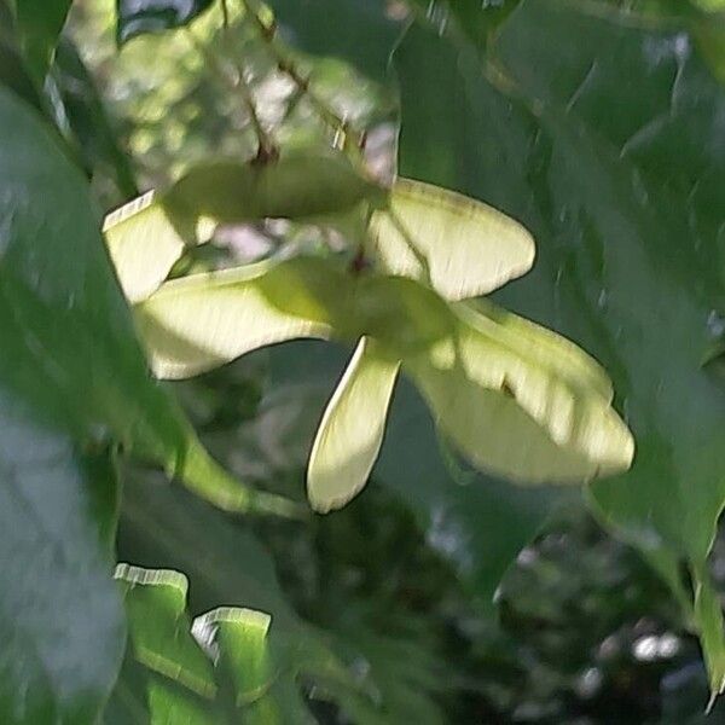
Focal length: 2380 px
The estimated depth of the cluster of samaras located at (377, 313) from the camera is 8.2 inches.
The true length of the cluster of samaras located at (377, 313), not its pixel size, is 2.0 inches.
